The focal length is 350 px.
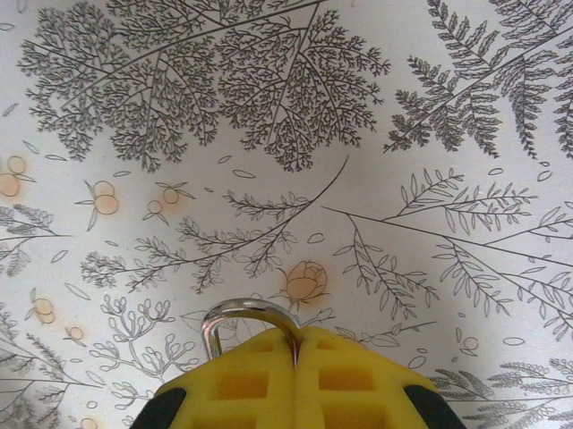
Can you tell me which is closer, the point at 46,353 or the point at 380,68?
the point at 380,68

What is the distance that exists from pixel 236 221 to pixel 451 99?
0.09 m

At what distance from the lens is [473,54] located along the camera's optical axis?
120mm

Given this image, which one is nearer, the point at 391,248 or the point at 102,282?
the point at 391,248

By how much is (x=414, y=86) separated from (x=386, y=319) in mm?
94

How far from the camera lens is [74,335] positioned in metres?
0.17

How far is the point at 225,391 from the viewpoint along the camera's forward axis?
0.235 ft

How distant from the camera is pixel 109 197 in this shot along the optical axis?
0.494 feet

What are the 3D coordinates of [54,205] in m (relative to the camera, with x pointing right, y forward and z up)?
(-0.105, 0.155, 0.004)

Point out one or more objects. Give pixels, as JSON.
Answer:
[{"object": "padlock", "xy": [251, 307]}]

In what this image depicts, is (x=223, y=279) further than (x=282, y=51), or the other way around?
(x=223, y=279)

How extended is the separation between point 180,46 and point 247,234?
0.255ft

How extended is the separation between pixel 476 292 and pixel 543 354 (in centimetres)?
3.9

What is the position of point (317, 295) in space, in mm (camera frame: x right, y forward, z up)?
(12, 149, -35)

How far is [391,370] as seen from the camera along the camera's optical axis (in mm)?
68

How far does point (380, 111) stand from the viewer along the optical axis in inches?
5.06

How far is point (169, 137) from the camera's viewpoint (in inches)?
5.55

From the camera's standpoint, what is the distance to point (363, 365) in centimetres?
7.0
